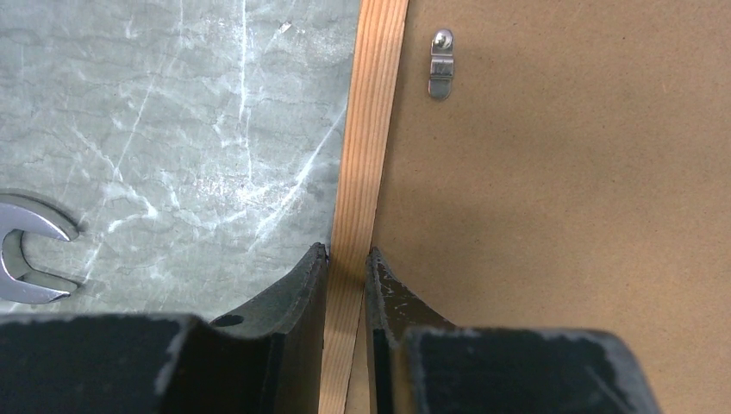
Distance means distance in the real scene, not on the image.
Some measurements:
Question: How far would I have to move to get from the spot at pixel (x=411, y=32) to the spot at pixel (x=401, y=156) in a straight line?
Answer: Looks like 4 centimeters.

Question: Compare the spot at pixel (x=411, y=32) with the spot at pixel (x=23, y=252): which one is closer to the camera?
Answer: It looks like the spot at pixel (x=411, y=32) is nearer.

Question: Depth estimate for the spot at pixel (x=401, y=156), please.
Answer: That's 14 centimeters.

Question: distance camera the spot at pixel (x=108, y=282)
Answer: Estimated at 17 centimeters.

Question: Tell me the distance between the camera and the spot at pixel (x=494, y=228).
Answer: Roughly 15 centimeters.

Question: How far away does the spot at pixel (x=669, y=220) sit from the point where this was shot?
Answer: Approximately 15 centimeters.

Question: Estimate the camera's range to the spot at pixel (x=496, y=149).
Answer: It's about 14 centimeters away.

